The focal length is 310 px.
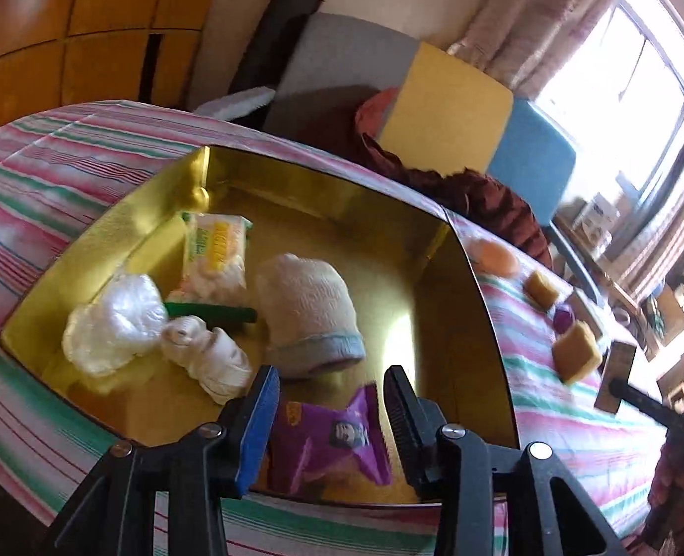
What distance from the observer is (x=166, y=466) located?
0.196ft

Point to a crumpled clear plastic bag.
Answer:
[114,324]

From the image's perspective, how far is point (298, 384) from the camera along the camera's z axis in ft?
0.578

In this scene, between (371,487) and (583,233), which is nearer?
(371,487)

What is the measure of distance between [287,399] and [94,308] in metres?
0.122

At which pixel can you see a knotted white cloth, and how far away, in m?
(208, 354), 0.135 m

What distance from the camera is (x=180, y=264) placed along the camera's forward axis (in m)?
0.210

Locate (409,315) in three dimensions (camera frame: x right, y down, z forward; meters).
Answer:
(0.059, 0.032, 0.259)

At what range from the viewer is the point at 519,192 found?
0.961 meters

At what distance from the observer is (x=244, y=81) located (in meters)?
0.890

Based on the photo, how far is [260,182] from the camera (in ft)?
1.000

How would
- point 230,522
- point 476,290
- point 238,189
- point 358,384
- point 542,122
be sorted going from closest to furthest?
point 230,522 < point 358,384 < point 476,290 < point 238,189 < point 542,122

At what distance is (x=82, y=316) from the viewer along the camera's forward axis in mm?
117

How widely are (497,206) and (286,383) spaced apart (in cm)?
68.2

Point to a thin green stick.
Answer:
(211, 312)

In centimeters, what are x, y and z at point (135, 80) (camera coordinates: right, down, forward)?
(-69.3, -69.0, 69.8)

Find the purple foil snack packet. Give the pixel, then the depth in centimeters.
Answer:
[328, 436], 12.1 centimeters

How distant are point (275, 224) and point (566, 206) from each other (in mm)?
1609

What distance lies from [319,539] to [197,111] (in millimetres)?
714

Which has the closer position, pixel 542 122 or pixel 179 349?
pixel 179 349

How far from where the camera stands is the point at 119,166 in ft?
0.908
